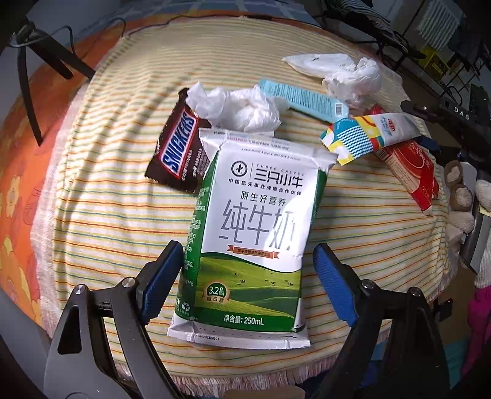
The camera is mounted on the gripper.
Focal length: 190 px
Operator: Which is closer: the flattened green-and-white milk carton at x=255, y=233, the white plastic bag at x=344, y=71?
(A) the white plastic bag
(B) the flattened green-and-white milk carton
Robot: (B) the flattened green-and-white milk carton
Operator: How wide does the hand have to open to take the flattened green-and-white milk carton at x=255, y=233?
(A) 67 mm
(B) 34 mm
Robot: (A) 67 mm
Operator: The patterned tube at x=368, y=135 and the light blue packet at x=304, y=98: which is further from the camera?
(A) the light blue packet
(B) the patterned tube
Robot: (A) the light blue packet
